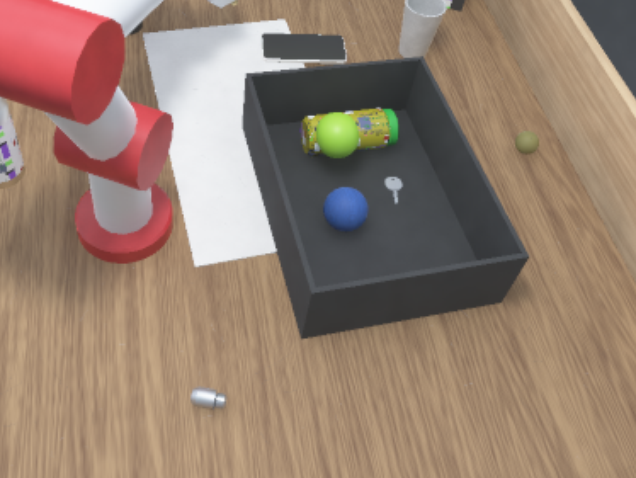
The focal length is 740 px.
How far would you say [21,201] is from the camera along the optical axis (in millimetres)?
1089

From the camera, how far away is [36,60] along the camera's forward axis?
641mm

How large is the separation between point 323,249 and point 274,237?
0.075 metres

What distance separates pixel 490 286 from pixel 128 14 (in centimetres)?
60.0

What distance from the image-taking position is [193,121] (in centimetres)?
122.0

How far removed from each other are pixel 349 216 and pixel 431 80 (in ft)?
0.909

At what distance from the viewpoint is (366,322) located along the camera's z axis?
102.8 cm

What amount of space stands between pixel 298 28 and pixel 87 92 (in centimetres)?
79.0

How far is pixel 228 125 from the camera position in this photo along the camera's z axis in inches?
48.27

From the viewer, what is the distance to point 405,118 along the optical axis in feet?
4.210

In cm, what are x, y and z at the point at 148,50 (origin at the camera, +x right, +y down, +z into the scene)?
(-30.8, -34.3, 130.7)

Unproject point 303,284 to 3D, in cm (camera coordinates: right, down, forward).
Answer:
(-1.9, 5.8, 95.6)

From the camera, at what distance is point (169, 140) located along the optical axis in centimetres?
96.6

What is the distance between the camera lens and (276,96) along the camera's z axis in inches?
46.46

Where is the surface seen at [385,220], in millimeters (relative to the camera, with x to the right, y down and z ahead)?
(104, -30, 1149)

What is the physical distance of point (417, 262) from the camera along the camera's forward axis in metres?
1.111
